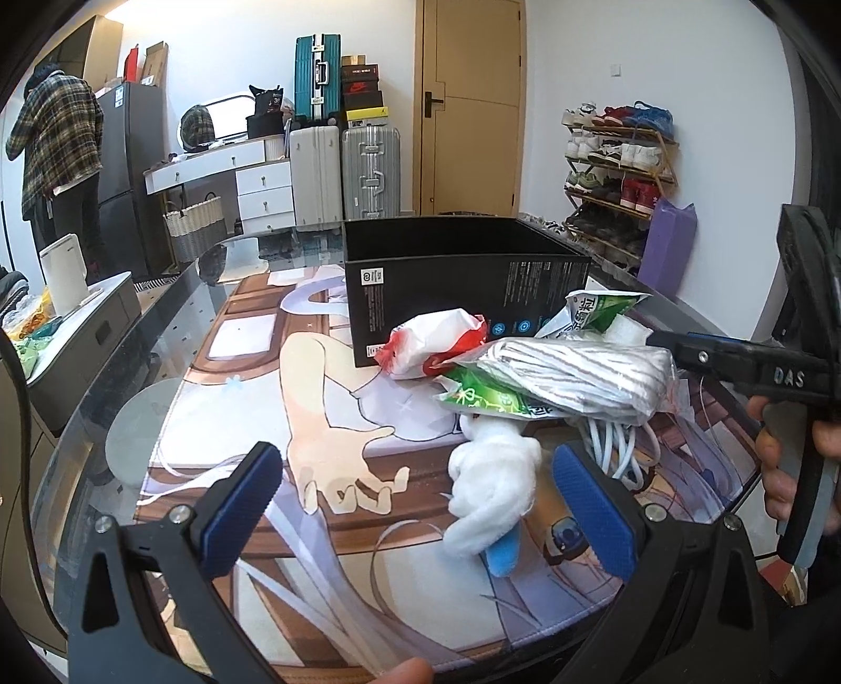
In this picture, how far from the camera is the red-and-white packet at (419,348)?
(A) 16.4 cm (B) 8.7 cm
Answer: A
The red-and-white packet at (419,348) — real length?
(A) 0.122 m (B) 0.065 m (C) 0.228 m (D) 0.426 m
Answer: B
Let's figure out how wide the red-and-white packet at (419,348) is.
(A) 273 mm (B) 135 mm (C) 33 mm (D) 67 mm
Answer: C
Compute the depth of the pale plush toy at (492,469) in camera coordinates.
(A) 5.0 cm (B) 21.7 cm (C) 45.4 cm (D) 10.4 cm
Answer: D
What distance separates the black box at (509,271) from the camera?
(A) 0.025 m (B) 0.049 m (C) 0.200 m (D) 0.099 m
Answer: C
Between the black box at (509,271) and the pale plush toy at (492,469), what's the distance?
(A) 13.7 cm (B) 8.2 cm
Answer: A
